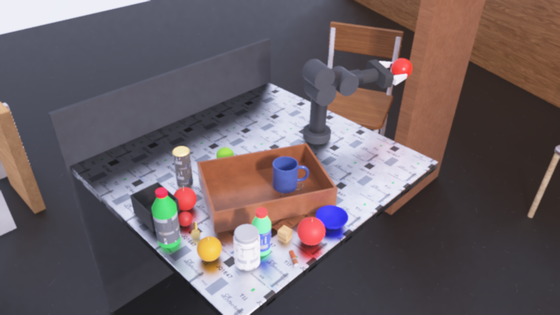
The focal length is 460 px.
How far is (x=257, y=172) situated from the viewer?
5.114 feet

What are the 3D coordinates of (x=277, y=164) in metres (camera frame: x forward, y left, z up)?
(1.483, 0.009, -0.023)

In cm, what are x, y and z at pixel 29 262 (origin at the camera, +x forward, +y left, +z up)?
(225.8, 123.0, -51.7)

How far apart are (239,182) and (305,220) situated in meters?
0.331

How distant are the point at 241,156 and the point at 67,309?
3.887ft

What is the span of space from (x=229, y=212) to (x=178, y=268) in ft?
0.673

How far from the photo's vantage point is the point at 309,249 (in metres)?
1.279

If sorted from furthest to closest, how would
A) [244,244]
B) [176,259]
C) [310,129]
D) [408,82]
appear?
[408,82] > [310,129] > [176,259] > [244,244]

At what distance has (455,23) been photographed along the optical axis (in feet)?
6.960

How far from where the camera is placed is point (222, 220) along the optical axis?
1.307 metres

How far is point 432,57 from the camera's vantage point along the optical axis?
2100 mm

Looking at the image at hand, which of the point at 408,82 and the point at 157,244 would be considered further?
the point at 408,82

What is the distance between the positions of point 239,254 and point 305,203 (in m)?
0.288

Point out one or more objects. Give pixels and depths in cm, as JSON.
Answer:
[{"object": "bottle", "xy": [263, 230], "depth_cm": 120.2}, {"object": "ball", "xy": [185, 219], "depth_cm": 132.0}, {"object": "can", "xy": [182, 167], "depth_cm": 143.6}]

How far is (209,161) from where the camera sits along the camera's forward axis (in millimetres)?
1488

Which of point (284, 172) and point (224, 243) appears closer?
point (224, 243)

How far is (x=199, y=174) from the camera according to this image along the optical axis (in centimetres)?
147.4

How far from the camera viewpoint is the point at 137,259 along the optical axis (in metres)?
2.005
